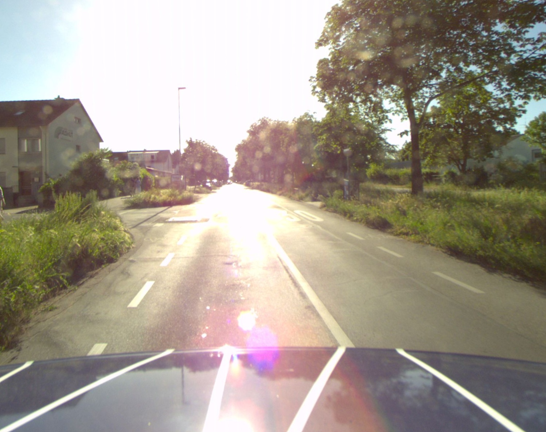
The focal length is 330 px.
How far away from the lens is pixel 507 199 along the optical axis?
41.4 ft

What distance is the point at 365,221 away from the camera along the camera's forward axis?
1120 centimetres

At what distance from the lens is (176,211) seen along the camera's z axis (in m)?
16.9

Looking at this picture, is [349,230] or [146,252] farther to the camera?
[349,230]

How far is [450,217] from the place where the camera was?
9298mm

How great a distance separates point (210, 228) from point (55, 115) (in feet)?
75.6

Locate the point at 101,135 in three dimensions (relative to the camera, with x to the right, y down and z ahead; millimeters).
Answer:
(-18843, -8701, 33485)

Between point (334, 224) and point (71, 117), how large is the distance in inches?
1062

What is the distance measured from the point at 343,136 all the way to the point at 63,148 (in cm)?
2305

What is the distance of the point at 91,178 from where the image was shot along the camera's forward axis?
2202cm

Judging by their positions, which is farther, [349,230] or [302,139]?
[302,139]

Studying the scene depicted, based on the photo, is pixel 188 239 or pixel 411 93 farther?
pixel 411 93

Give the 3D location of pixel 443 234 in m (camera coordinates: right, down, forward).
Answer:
(3.94, 0.37, 8.58)

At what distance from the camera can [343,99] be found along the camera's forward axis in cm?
1565

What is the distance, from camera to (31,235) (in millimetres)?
6636

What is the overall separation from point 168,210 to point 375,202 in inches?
401

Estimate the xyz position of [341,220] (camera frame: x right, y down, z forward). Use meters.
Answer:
(2.45, 0.13, 13.13)

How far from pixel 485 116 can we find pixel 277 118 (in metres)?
40.6

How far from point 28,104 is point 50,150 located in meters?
8.38

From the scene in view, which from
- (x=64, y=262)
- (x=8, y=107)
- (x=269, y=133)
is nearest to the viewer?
(x=64, y=262)

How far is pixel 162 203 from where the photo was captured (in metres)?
19.3

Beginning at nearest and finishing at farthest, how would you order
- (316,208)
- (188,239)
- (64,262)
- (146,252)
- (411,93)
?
(64,262)
(146,252)
(188,239)
(411,93)
(316,208)

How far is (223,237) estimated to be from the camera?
31.3 feet
